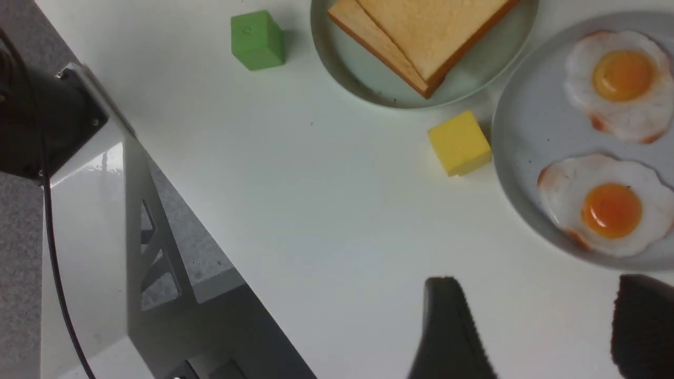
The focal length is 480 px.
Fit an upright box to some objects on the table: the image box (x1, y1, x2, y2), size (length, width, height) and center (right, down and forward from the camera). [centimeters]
- green cube: [231, 10, 285, 71]; [4.1, 3.7, 3.6]; [-6.7, -12.9, 43.3] cm

